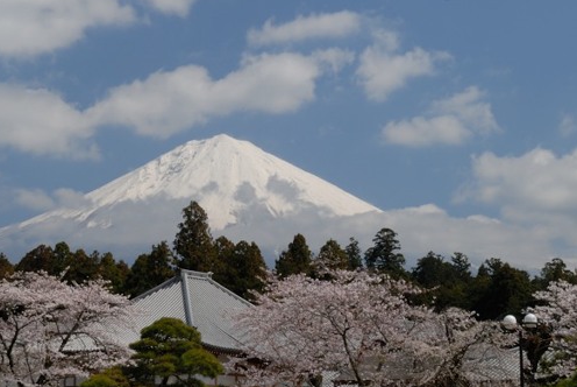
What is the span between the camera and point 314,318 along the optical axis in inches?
1352

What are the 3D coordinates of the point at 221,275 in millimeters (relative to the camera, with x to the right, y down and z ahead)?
(-4667, 5715, 70229)

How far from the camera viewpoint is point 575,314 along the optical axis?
106 ft

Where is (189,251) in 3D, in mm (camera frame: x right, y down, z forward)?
(-6919, 4014, 70028)

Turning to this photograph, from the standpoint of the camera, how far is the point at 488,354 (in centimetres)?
3582

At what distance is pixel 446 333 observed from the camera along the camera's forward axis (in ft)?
113

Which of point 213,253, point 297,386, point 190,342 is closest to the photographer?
point 190,342

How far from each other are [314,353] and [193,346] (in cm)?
484

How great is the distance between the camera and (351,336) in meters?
34.6

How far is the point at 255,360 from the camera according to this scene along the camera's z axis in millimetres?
44184

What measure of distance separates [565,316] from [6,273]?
45.3 metres

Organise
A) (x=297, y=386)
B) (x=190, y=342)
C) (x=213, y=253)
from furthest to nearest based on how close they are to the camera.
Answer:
(x=213, y=253), (x=297, y=386), (x=190, y=342)

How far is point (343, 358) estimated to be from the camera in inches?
1372

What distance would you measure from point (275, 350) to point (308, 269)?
29.7 m

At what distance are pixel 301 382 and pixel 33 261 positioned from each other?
39.4 meters

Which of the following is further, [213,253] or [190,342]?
[213,253]

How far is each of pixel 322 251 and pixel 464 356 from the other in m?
39.7

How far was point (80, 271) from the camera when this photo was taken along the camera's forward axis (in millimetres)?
68631

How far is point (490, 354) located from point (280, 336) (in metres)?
7.49

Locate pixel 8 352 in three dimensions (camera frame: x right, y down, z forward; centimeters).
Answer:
(-1080, 614, 3844)

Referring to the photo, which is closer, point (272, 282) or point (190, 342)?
point (190, 342)

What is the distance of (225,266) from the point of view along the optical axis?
231 feet
